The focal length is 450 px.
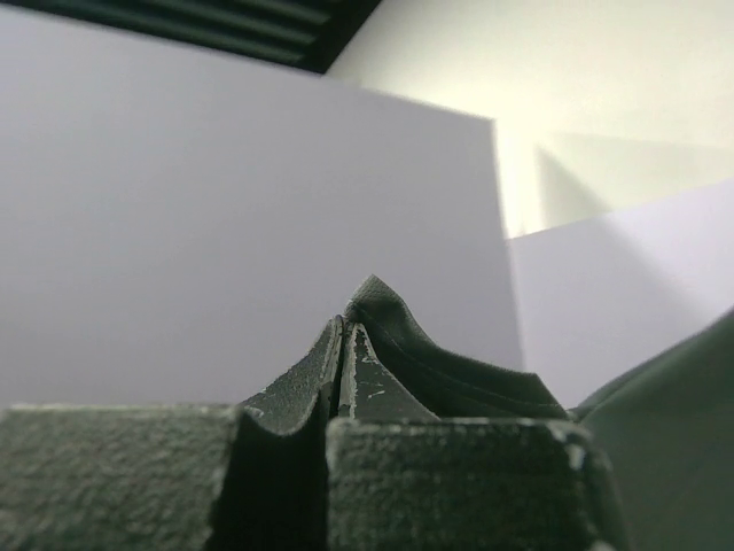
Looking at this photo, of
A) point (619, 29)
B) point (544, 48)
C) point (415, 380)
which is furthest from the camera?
point (544, 48)

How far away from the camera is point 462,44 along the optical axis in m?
1.387

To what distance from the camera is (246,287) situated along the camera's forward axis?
823mm

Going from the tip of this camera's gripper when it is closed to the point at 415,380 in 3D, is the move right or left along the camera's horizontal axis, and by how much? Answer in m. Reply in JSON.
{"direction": "right", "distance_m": 0.021}

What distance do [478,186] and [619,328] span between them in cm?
46.8

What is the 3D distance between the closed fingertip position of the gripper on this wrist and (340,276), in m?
0.768

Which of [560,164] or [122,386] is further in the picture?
[560,164]

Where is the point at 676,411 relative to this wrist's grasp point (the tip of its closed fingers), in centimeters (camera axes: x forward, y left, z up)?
(15.7, -22.0, -7.4)

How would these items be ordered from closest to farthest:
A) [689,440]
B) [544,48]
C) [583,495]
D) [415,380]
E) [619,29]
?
[583,495] < [415,380] < [689,440] < [619,29] < [544,48]

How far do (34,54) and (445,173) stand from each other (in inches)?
32.71

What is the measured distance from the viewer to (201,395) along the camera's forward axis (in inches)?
29.75

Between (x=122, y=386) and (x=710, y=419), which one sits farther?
(x=122, y=386)

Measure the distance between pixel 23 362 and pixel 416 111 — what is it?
3.042 feet

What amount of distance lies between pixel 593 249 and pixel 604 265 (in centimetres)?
4.5

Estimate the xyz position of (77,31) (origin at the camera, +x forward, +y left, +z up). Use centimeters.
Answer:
(76.4, 49.6, 42.5)

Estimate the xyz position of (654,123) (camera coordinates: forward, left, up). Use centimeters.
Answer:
(88.3, -57.5, 30.8)

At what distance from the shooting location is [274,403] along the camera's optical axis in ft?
0.263

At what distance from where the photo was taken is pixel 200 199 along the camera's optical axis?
81.3 cm

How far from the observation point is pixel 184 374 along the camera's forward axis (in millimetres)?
749

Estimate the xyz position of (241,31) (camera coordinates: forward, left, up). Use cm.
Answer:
(225.5, 62.8, 125.0)

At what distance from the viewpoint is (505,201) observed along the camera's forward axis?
1194mm

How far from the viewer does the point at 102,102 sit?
2.505 feet

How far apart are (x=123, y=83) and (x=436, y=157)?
675 millimetres

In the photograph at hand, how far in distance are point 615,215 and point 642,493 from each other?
781 millimetres

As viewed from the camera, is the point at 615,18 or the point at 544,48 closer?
the point at 615,18

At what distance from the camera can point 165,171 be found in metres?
0.794

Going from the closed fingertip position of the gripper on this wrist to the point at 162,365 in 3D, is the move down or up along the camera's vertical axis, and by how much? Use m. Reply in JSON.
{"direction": "down", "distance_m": 0.126}
